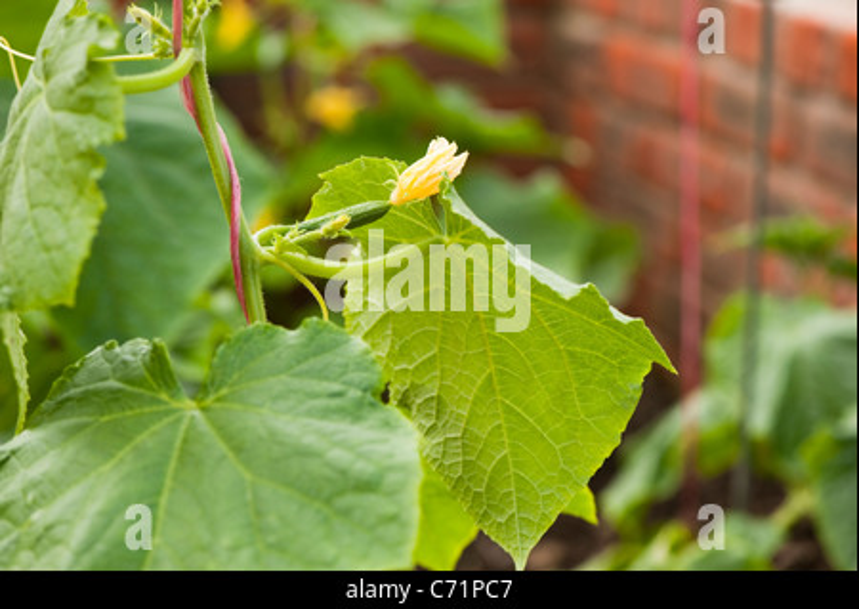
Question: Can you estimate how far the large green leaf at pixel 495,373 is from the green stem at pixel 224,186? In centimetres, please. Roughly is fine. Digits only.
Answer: 12

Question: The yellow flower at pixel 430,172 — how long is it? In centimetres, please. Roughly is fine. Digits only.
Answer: 3

